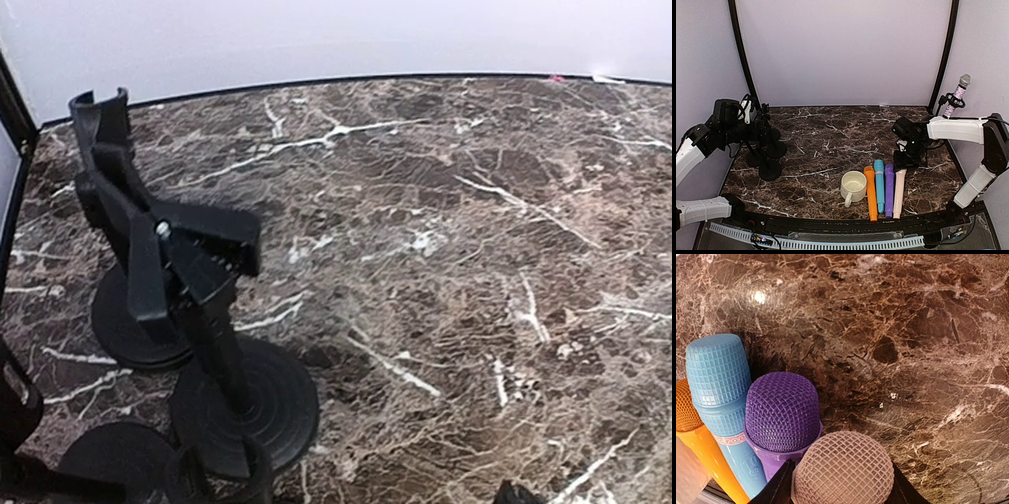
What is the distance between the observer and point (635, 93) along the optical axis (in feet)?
2.02

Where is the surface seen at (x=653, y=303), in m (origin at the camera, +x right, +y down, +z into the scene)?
(0.319, 0.050, 0.408)

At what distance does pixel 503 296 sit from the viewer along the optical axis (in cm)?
40.3

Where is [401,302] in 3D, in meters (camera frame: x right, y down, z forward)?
(0.055, 0.042, 0.395)

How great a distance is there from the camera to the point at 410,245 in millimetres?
426

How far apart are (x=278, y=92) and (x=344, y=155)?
0.13 meters

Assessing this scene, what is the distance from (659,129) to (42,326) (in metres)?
0.79

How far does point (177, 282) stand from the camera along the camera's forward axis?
0.481 feet

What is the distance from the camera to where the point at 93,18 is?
0.44m

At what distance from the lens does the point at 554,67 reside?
24.81 inches

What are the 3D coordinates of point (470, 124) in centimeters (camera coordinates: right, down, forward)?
(15.5, -14.7, 52.7)

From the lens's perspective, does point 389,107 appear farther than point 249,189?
Yes

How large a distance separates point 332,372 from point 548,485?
0.19m

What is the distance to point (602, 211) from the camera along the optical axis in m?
0.47

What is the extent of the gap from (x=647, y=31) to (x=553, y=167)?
0.35 metres

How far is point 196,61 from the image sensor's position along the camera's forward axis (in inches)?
20.57

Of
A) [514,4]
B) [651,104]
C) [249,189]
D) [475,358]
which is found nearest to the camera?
[475,358]

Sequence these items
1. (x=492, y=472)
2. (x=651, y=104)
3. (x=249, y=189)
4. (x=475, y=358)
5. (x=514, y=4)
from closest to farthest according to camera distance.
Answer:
(x=492, y=472)
(x=475, y=358)
(x=249, y=189)
(x=514, y=4)
(x=651, y=104)

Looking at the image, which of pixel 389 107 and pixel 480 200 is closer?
pixel 480 200

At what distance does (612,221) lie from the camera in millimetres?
463

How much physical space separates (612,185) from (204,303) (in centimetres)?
51.2

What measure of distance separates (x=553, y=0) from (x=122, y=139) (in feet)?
1.84
